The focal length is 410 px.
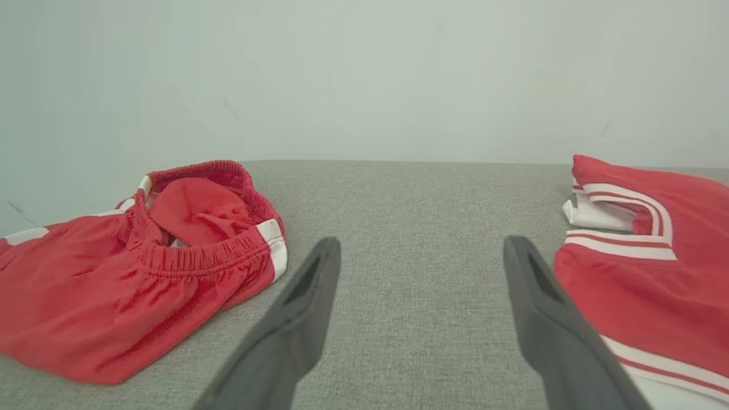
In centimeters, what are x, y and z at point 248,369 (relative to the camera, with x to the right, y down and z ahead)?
(-2.0, 2.9, 7.1)

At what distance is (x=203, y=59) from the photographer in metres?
0.64

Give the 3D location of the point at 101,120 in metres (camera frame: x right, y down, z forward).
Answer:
(-0.420, -0.135, 0.702)

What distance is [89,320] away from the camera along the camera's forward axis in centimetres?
24.0

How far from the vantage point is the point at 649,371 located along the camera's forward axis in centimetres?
19.0

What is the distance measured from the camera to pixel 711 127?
1.861 ft

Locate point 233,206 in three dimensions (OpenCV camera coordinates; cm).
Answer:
(-10.8, 0.2, 35.3)

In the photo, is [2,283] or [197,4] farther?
[197,4]

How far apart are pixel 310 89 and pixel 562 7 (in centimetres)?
37.7

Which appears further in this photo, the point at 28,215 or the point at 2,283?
the point at 28,215

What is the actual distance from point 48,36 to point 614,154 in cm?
88.6

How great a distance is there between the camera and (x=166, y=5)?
618 millimetres

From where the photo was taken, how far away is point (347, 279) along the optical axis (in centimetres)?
28.4

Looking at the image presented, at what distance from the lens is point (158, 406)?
0.711ft

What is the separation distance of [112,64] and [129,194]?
0.22 m

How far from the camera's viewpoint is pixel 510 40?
0.57 meters

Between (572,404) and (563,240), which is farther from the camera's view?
(563,240)

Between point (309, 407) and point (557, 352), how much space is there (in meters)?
0.17

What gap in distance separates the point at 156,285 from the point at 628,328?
278mm

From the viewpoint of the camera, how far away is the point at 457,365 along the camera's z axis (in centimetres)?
21.5

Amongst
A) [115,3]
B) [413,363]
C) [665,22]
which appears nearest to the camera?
[413,363]

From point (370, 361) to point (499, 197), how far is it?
0.22 meters

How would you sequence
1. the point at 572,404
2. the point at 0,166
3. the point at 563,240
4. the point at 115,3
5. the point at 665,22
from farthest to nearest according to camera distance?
the point at 0,166 > the point at 115,3 > the point at 665,22 > the point at 563,240 > the point at 572,404
